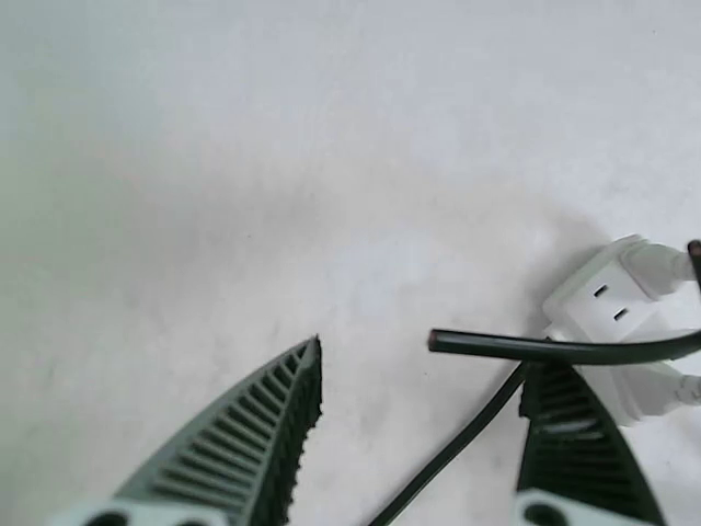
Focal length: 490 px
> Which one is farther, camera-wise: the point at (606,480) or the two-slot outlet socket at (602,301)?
the two-slot outlet socket at (602,301)
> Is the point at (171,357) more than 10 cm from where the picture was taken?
yes
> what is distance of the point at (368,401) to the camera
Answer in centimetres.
21.2 cm
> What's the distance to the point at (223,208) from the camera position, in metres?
0.220 m
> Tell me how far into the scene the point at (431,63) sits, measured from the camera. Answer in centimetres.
24.5 cm
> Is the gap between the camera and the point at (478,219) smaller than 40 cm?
yes
